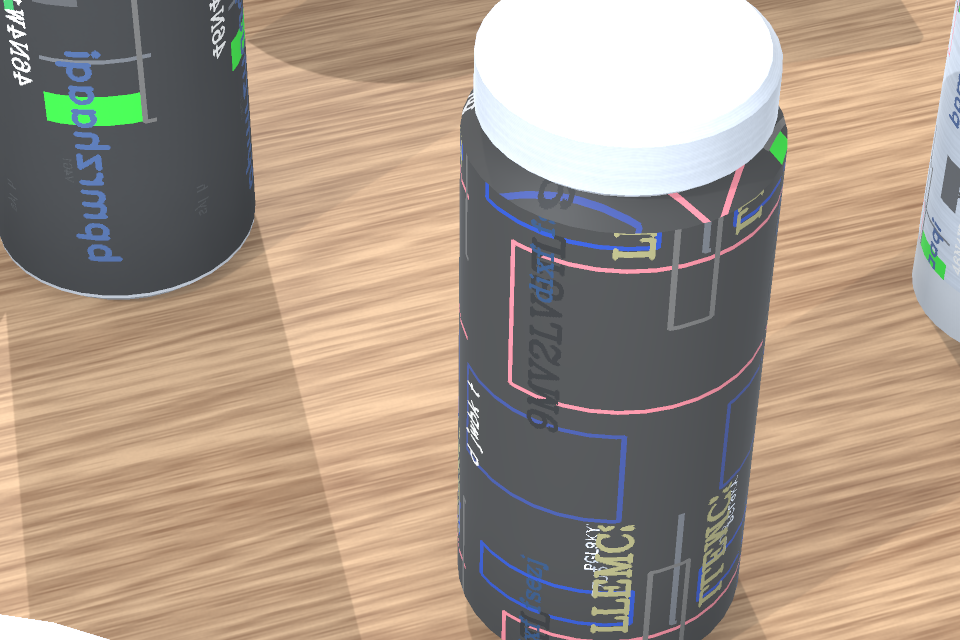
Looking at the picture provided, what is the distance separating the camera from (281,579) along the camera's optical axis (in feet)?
1.916

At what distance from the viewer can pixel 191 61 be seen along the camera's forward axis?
0.610 m

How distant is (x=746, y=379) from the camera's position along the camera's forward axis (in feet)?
1.703

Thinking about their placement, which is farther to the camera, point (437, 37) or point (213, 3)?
point (437, 37)

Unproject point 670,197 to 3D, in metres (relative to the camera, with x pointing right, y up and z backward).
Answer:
(0.035, 0.022, -0.476)

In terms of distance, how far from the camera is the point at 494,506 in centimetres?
53.9

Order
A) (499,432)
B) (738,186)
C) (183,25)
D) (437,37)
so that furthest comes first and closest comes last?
1. (437,37)
2. (183,25)
3. (499,432)
4. (738,186)

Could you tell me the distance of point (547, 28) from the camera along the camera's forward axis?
1.601 feet

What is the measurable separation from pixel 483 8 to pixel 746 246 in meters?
0.273

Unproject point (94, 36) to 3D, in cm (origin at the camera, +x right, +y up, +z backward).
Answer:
(-8.8, 6.5, -59.4)

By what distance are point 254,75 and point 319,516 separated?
0.559ft

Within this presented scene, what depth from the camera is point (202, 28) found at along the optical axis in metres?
0.607

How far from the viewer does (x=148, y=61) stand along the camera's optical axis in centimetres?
60.2

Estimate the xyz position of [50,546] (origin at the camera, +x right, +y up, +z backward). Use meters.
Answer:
(-0.098, -0.051, -0.591)

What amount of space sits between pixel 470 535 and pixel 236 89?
0.140m

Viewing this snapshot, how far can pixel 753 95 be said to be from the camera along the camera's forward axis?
474 millimetres

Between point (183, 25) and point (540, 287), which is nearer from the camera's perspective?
point (540, 287)

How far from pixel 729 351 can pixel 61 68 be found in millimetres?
185

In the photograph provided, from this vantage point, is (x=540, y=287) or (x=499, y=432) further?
(x=499, y=432)

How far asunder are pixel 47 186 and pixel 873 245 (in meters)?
0.211

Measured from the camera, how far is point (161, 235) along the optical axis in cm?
63.7

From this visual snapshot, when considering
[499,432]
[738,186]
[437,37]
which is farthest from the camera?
[437,37]

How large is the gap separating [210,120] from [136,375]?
0.065m
